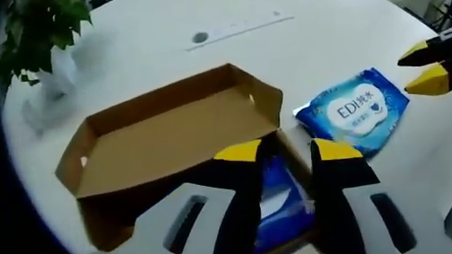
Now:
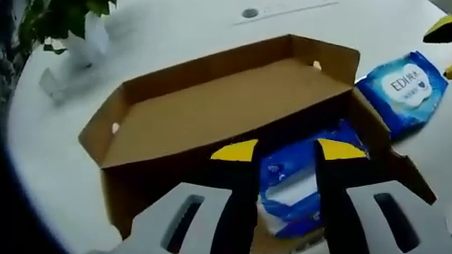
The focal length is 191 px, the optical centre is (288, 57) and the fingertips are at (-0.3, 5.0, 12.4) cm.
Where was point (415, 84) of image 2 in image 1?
[367, 108]
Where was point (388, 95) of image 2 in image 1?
[333, 124]
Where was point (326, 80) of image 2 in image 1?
[258, 117]
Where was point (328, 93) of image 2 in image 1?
[258, 132]
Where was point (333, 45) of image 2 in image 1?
[261, 82]
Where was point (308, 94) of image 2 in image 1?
[243, 131]
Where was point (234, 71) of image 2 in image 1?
[180, 103]
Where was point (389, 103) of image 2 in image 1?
[333, 133]
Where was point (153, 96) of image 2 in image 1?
[115, 128]
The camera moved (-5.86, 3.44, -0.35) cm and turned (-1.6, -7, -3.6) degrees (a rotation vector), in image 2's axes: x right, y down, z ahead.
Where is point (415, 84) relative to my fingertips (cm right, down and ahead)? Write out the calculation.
Match in image 1: (367, 108)
Lens distortion: large, but it mostly cancels out here
With the camera's turn undone = (367, 108) rotated by (1.6, 7, 3.6) degrees = (392, 111)
Parallax in y = 111 - 84 = 27 px
Pixels from centre = 111 - 57 = 54 px
Depth = (focal length * move down - pixels from centre * move ahead) / parallax = (191 * 3.44 - 54 * (-0.35)) / 27 = (657.04 - (-18.9)) / 27 = 675.94 / 27 = 25.0 cm
Right of the camera ~ 20.0 cm
Down from the camera ~ 4.3 cm
Offset = (right, down, depth) - fingertips = (20.0, 4.3, 25.0) - (-0.3, 5.0, 12.4) = (20.3, -0.7, 12.6) cm
If I closed now, would that point be between the fingertips? no
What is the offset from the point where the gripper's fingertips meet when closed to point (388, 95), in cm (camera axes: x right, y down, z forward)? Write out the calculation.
Match in image 1: (333, 124)
Lens distortion: too large to triangulate
Estimated depth ~ 24.5 cm
Right of the camera ~ 14.5 cm
Down from the camera ~ 5.5 cm
Offset = (right, down, depth) - fingertips = (14.5, 5.5, 24.5) - (-0.3, 5.0, 12.4) = (14.8, 0.5, 12.1) cm
If I closed now, would that point be between the fingertips? no
